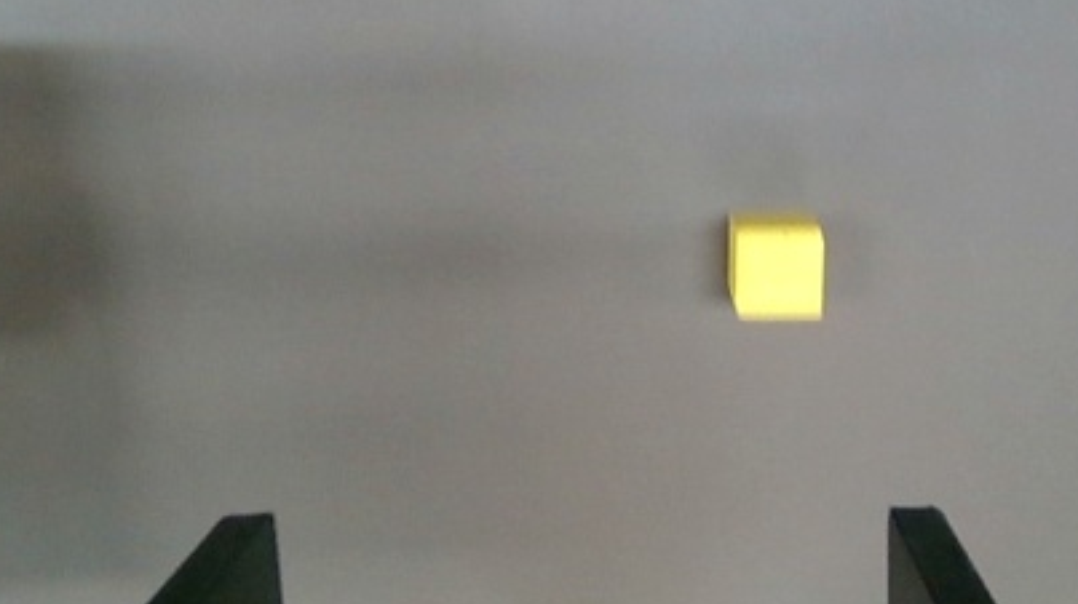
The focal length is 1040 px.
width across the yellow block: 55 millimeters.
